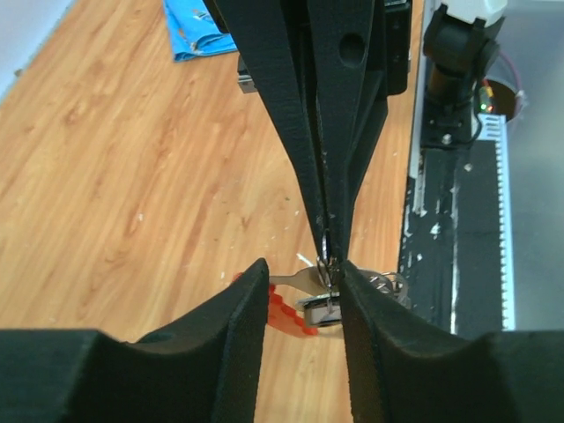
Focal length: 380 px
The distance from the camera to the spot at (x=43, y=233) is 21.6 in.
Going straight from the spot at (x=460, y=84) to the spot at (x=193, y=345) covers 21.6 in.
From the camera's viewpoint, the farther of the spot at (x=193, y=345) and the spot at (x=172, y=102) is the spot at (x=172, y=102).
